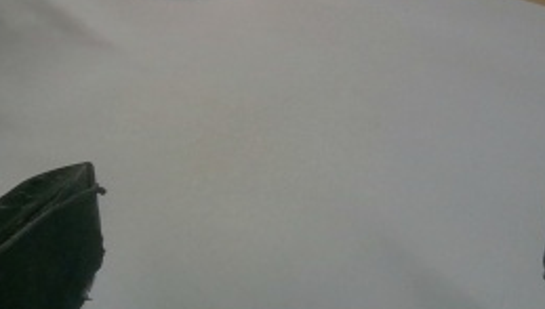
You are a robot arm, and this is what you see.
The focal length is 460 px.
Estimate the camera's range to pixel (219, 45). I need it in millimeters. Roughly 339 mm
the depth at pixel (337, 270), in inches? Roughly 7.3 in
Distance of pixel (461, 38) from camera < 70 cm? Yes
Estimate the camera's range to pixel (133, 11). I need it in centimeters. Roughly 39.0 cm
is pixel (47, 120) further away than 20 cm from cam Yes
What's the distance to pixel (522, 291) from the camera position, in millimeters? Roughly 177 mm
